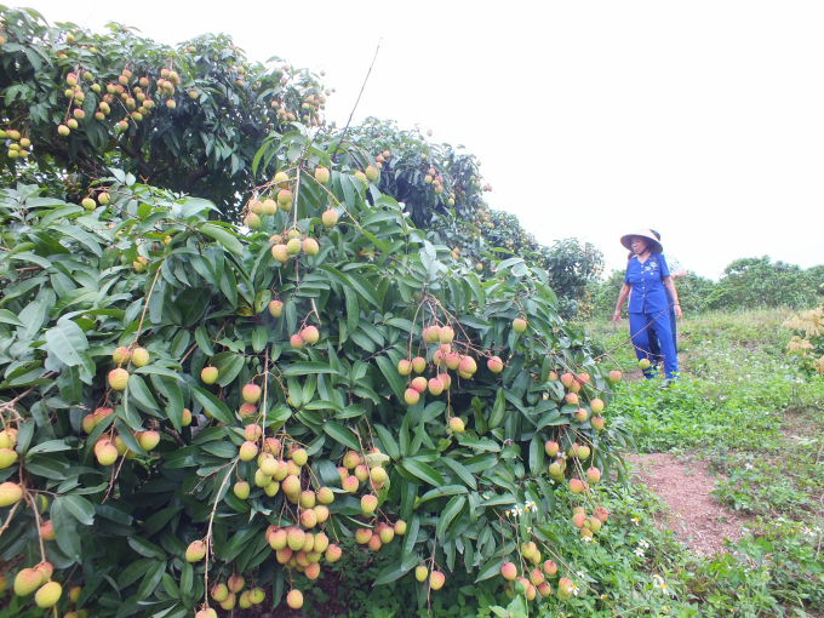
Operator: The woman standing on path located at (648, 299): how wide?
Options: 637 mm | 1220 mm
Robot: 637 mm
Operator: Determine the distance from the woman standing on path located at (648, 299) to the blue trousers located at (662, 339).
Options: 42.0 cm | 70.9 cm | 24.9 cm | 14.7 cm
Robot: 42.0 cm
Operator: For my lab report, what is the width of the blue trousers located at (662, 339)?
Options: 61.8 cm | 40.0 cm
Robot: 40.0 cm
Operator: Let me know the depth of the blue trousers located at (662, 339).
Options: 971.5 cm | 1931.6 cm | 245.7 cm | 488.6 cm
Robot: 488.6 cm
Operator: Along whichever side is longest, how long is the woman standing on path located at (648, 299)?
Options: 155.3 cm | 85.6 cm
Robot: 155.3 cm
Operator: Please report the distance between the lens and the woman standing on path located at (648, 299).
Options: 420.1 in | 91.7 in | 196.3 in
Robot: 196.3 in
